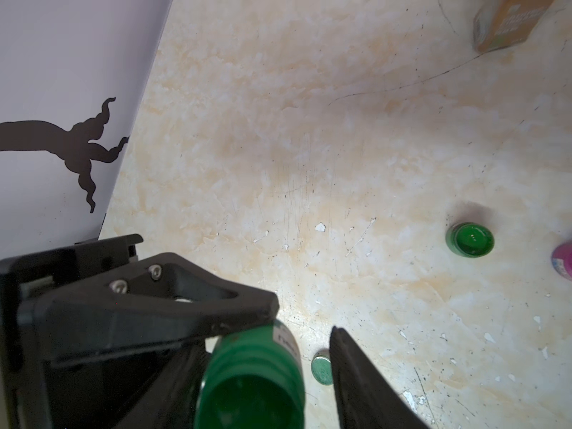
> What's the distance to point <52, 277> from the camera position, in centimetres? Digits only.
9.2
> Point <110, 133> is less than 30 centimetres from camera, true?
no
> For this image, determine the depth of point <445, 154>. Answer in centimetres. Digits only.
28.9
> Can you tell me whether point <146, 302> or point <536, 295> is closer to the camera?
point <146, 302>
> depth of point <476, 318>
Answer in centimetres. Digits only.
27.3
> How far is point <539, 153> from where the picture was taken, in centimetres? Digits only.
26.2
> Between point <539, 153> and point <110, 133>, how far is it, in centimetres? Digits only.
70.8
> What's the 3D distance point <476, 318> to point <536, 295>, in centimetres? Digits only.
5.5
